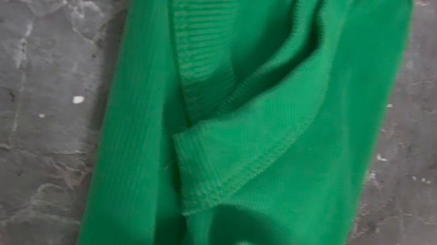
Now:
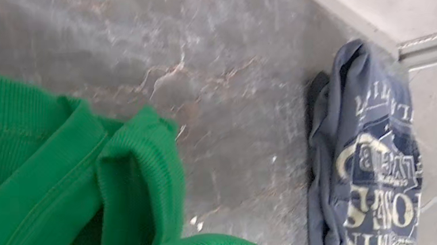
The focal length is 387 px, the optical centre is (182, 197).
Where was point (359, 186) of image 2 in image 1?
out of view
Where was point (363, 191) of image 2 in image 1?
out of view
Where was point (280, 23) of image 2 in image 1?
out of view
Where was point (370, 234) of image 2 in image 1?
out of view
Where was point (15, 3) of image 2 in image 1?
out of view
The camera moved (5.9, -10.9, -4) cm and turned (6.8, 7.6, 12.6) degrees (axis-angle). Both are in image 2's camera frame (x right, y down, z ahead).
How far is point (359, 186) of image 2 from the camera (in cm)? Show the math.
In image 1: out of view, so can't triangulate
Depth ≈ 38.0 cm
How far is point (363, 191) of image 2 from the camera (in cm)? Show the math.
In image 1: out of view, so can't triangulate
Depth ≈ 38.1 cm
